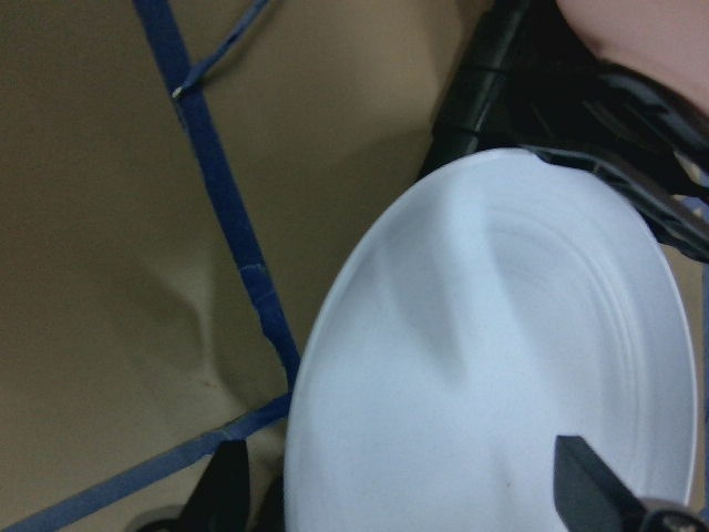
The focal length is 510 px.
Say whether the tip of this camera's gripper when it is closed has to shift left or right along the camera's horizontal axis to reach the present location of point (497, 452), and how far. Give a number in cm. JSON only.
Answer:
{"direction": "right", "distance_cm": 4.4}

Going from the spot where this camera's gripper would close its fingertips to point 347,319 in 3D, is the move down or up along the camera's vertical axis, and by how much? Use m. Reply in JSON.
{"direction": "up", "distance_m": 0.041}

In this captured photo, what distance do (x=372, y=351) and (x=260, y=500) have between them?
0.089m

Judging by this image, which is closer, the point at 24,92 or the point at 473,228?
the point at 24,92

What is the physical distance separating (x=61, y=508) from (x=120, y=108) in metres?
0.137

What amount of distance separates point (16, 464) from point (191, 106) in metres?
0.130

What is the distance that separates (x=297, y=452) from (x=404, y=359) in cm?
5.1

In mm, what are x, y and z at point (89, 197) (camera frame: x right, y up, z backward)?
(-83, 22, -159)

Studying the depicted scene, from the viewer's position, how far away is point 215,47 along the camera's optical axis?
0.163 m

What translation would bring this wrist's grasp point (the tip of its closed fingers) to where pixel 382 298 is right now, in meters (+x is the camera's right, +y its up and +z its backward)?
(-0.004, 0.047, -0.008)

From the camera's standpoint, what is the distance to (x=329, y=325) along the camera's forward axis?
5.87 inches

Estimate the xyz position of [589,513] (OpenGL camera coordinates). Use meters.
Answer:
(0.056, -0.059, -0.123)

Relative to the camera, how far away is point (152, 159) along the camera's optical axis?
163 millimetres

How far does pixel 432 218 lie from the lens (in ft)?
0.555

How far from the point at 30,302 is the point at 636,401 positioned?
24.3 centimetres

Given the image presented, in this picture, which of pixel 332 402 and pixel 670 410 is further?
pixel 670 410

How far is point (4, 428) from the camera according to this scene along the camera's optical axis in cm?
16.4

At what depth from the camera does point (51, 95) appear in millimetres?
149

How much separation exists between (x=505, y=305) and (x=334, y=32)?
11.9cm

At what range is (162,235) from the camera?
0.558ft

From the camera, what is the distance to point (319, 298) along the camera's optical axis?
0.199 meters

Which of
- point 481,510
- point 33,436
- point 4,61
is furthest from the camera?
point 481,510

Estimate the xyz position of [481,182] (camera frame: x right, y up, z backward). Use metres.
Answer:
(0.041, 0.028, -0.169)

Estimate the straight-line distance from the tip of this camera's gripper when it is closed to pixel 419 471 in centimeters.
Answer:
3.0

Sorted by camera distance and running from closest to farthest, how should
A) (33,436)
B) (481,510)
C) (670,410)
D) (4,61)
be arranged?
(4,61) < (33,436) < (481,510) < (670,410)

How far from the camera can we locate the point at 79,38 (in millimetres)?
148

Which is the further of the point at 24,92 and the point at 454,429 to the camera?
the point at 454,429
